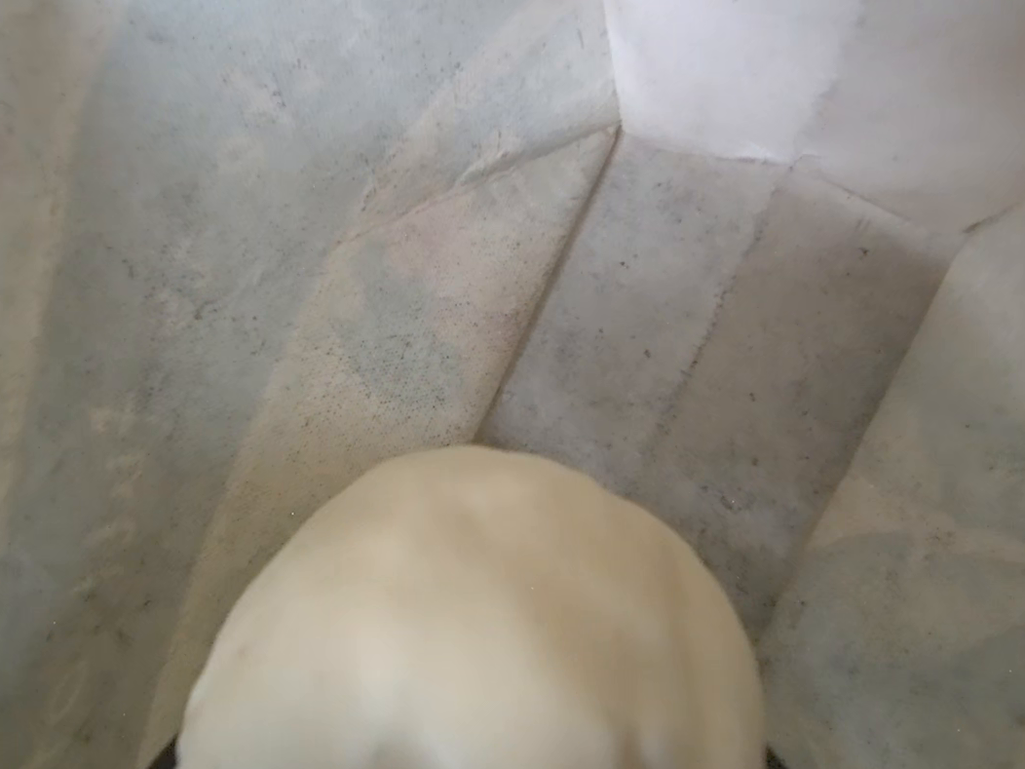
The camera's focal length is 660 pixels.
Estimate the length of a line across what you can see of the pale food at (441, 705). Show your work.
True size ≈ 6.4 cm
Edge pixels: (187, 705), (763, 705)
Apparent size = 763 - 187 = 576 px
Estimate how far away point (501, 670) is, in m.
0.06
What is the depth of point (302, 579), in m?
0.07
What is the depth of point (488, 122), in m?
0.15
